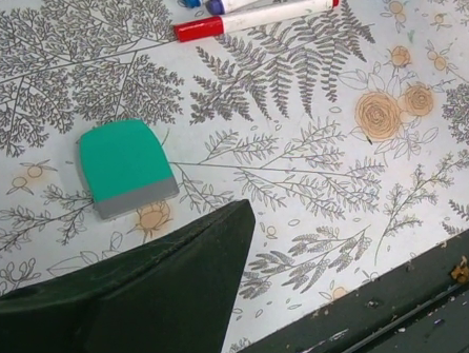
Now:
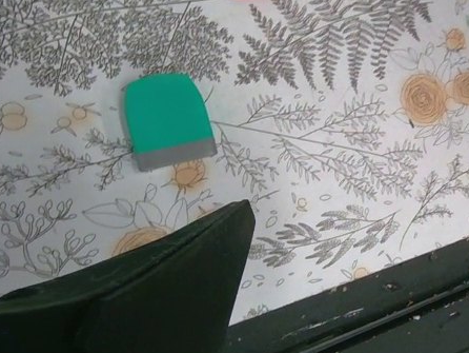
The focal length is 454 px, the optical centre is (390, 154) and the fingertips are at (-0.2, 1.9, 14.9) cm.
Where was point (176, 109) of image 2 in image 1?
[133, 154]
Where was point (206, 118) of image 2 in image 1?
[165, 160]
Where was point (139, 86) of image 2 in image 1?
[93, 137]
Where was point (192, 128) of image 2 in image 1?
[152, 170]
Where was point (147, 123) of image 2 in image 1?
[105, 172]
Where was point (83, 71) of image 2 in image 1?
[35, 129]
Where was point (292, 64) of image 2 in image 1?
[245, 98]
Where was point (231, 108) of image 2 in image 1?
[189, 147]
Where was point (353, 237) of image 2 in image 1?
[327, 258]
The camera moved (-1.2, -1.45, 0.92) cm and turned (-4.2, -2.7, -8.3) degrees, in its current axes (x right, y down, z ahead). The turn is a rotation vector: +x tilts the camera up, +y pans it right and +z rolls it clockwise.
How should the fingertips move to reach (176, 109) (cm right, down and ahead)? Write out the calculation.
Match in image 1: (133, 154)
Lens distortion: small
Corrected for the turn = (133, 154) rotated by (4.2, 2.7, 8.3) degrees = (164, 86)
Disparity in y = 86 - 109 = -23 px
Pixels from centre = 86 - 154 = -68 px
Depth = (focal length * move down - pixels from centre * move ahead) / disparity = (454 * (-1.45) - (-68) * 0.92) / (-23) = (-658.3 - (-62.56)) / (-23) = -595.74 / (-23) = 25.9 cm
Right of the camera = (x - centre x) * depth / focal length = (176 - 390) * 25.9 / 454 = -12.2 cm
Down from the camera = (y - centre y) * depth / focal length = (109 - 154) * 25.9 / 454 = -2.6 cm
Offset = (right, down, depth) - fingertips = (-12.2, -2.6, 25.9) - (-0.2, 1.9, 14.9) = (-12.0, -4.5, 11.0) cm
Is that point where the fingertips would close? no
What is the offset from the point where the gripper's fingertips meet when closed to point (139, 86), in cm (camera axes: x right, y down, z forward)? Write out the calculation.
Match in image 1: (93, 137)
Lens distortion: small
Corrected for the turn = (93, 137) rotated by (4.2, 2.7, 8.3) degrees = (128, 64)
Disparity in y = 64 - 86 = -22 px
Pixels from centre = 64 - 154 = -90 px
Depth = (focal length * move down - pixels from centre * move ahead) / disparity = (454 * (-1.45) - (-90) * 0.92) / (-22) = (-658.3 - (-82.8)) / (-22) = -575.5 / (-22) = 26.2 cm
Right of the camera: about -14.7 cm
Down from the camera: about -3.9 cm
Offset = (right, down, depth) - fingertips = (-14.7, -3.9, 26.2) - (-0.2, 1.9, 14.9) = (-14.5, -5.8, 11.3) cm
Is that point where the fingertips would close? no
